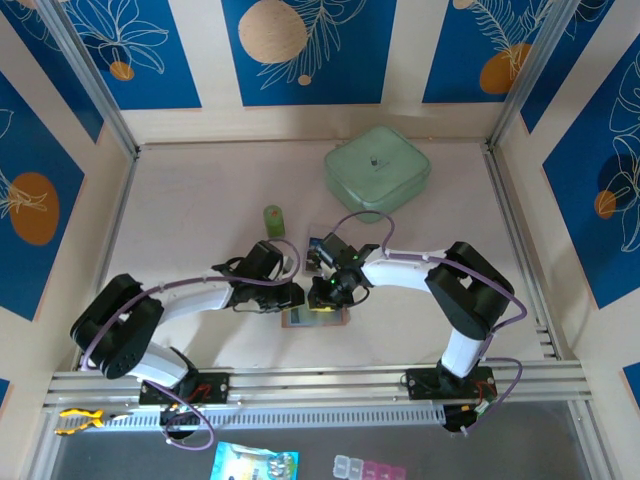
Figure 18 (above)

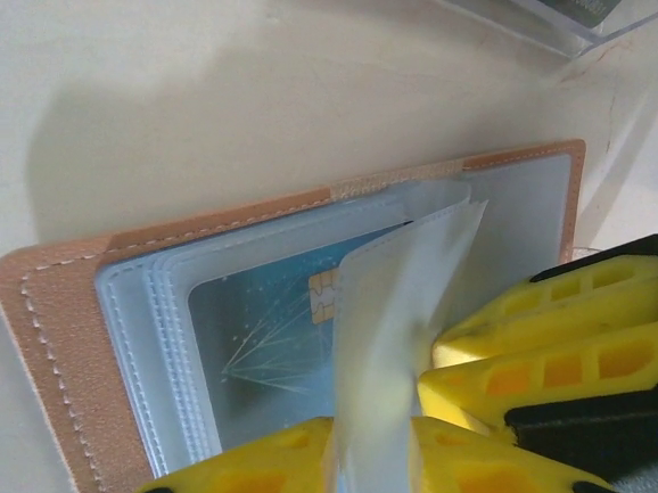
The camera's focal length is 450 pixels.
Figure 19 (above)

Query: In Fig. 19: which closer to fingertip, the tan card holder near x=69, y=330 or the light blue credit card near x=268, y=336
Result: light blue credit card
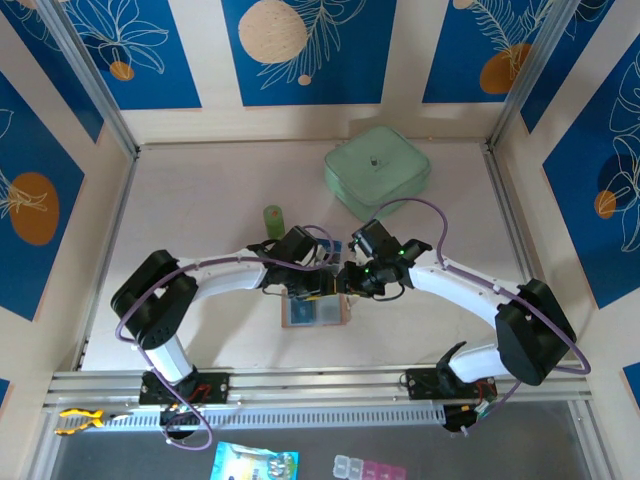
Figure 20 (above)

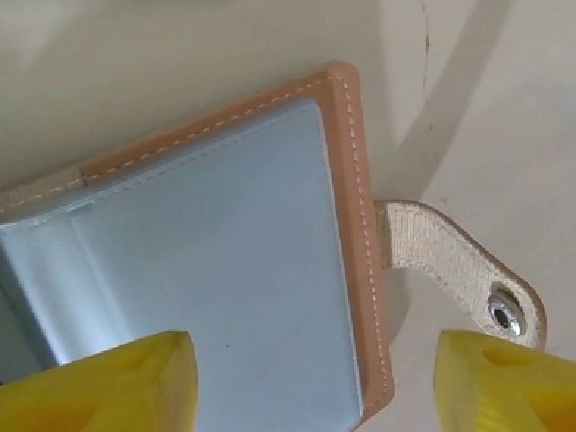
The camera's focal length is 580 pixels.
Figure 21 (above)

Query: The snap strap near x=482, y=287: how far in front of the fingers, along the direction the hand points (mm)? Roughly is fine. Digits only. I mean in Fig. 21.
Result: 30
